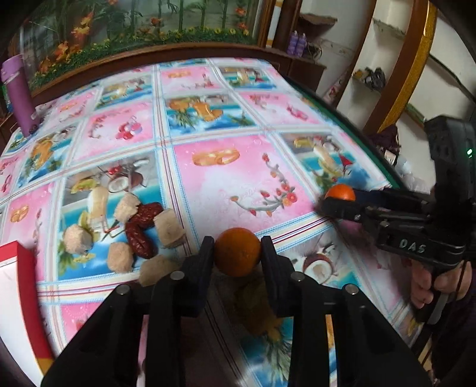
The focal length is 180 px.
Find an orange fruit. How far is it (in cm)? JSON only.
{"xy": [237, 246], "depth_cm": 10.7}
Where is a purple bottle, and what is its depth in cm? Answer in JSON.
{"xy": [290, 53], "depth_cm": 102.9}
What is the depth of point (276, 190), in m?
0.184
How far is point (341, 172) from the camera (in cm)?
22.2
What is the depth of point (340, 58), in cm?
98.3
